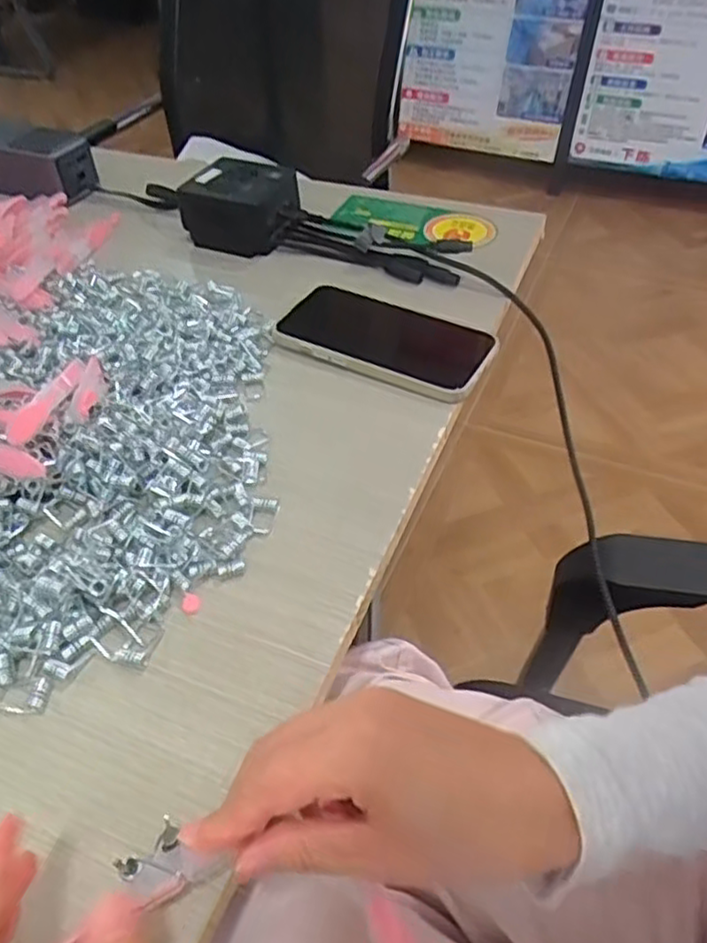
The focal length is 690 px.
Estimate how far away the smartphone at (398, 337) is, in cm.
47.9
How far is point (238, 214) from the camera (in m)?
0.563
